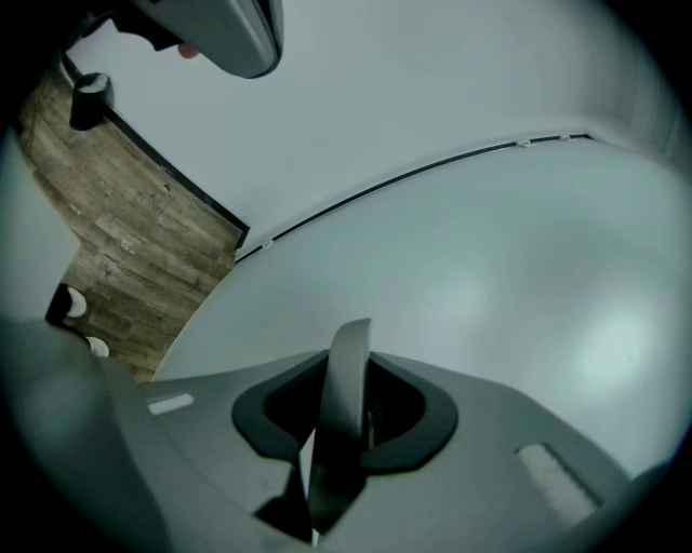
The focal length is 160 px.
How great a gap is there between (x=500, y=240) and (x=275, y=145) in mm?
921

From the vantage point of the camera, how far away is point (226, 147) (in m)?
0.570

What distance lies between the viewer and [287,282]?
61.4cm

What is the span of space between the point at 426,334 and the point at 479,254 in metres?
0.233

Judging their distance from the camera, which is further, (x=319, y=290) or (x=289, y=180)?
(x=289, y=180)

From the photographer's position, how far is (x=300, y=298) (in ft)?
1.782

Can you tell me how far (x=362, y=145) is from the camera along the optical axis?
1.955ft

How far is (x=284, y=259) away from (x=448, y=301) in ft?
2.083

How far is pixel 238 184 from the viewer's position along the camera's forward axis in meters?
0.754

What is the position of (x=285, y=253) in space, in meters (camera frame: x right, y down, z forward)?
(-0.287, -0.095, 0.711)

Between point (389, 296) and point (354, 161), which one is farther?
point (354, 161)

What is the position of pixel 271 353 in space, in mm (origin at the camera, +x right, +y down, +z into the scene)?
(-257, 266, 482)

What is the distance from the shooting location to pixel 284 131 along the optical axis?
55.3 centimetres

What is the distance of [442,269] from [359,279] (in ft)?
0.735

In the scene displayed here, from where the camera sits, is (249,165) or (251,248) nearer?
(249,165)

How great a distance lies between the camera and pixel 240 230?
39.73 inches

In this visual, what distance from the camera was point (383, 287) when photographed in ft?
1.380

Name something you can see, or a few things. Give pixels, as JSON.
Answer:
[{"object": "door glass", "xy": [487, 271]}, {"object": "lever", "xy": [343, 410]}]
